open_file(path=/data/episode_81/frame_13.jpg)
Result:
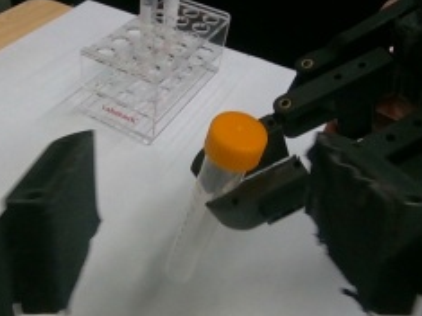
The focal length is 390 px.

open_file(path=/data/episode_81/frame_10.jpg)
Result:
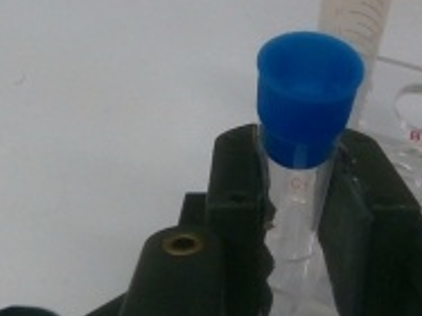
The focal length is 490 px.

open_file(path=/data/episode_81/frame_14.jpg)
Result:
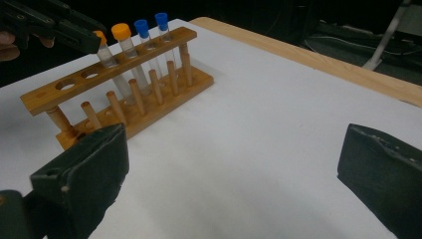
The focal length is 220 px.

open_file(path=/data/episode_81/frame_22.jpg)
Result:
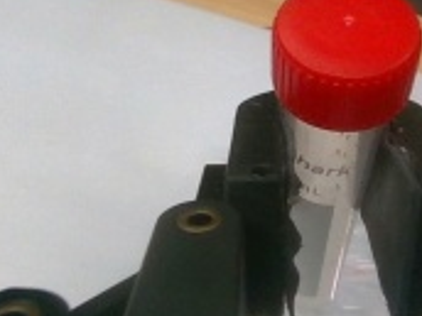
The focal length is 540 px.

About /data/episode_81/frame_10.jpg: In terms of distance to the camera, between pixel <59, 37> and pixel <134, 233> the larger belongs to pixel <59, 37>.
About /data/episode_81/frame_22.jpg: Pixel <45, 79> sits 36.6 cm from the camera.
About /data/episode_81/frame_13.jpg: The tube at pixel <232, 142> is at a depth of 13.3 cm.
